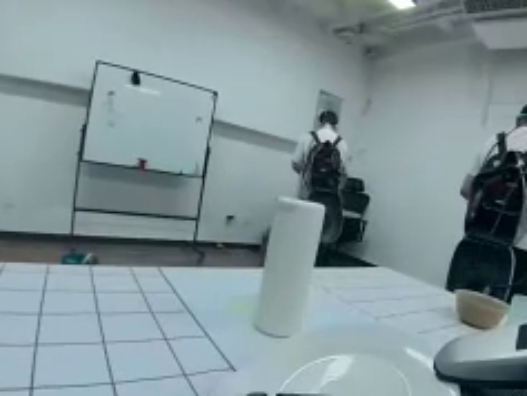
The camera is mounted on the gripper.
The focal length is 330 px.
With the gripper opened to 2 m, will the whiteboard fit between the fingers? (yes/no)
yes
